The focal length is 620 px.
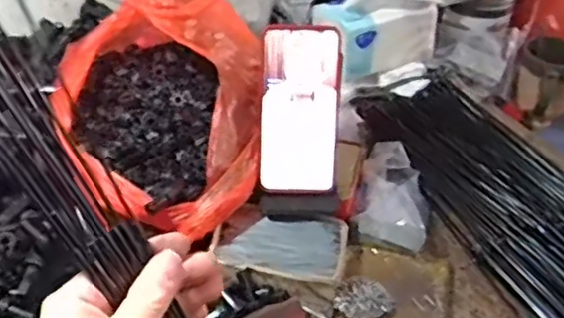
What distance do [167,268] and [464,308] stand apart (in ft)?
1.28

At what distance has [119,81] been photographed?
67.2 cm

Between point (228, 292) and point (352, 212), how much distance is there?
0.17 m

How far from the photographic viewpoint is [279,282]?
597 mm

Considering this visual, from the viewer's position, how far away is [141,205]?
571 millimetres

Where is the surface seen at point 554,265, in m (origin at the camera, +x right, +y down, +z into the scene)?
(0.254, 0.101, 0.611)

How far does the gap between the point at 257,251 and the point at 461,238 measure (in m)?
0.22

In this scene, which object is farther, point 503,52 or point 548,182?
point 503,52

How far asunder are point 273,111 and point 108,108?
0.18 m

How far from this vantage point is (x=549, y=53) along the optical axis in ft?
2.88

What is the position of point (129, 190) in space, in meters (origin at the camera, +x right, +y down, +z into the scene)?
(-0.146, 0.031, 0.582)

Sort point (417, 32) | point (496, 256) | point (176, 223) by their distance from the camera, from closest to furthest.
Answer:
point (176, 223) < point (496, 256) < point (417, 32)

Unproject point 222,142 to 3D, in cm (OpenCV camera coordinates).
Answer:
(-5.9, -1.7, 60.8)

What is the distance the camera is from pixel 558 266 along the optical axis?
610 mm

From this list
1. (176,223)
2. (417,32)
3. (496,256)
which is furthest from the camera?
(417,32)

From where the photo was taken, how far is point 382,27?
0.84m

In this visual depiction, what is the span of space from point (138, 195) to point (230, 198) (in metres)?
0.09

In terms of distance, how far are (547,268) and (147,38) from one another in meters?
0.49

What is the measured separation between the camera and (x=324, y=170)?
0.64 m

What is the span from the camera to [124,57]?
698mm

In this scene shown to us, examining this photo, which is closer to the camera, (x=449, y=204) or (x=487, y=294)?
(x=487, y=294)

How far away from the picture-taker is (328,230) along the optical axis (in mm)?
644

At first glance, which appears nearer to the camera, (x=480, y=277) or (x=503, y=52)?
(x=480, y=277)
